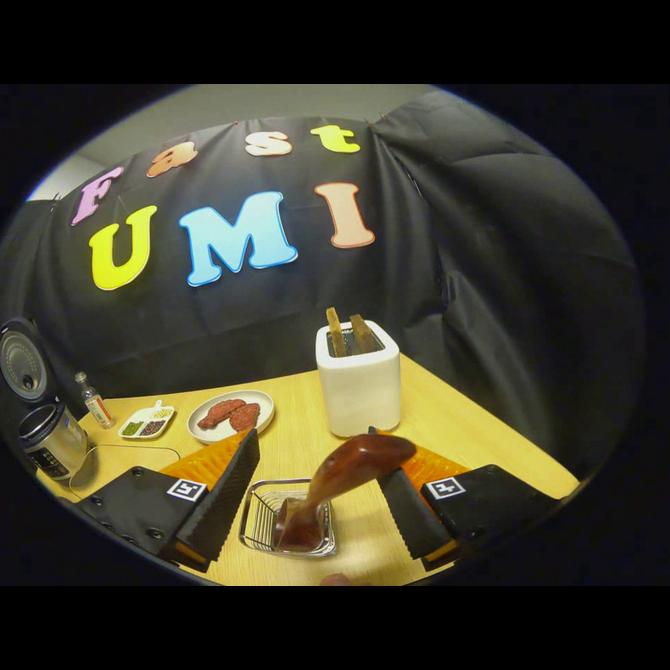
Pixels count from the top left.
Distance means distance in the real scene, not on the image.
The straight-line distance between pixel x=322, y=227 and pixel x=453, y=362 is 69.0 cm.
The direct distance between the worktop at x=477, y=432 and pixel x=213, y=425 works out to 50.6 cm.
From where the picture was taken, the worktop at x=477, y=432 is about 27.6 cm away.
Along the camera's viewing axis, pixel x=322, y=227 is 66.6 cm out.
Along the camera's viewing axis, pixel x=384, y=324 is 80.2 cm out.
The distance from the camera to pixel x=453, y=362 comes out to 70.7 cm.
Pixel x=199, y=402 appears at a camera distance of 51.4 cm.
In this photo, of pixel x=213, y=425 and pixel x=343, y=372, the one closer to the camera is pixel x=343, y=372.
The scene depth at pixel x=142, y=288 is 50.3 cm.
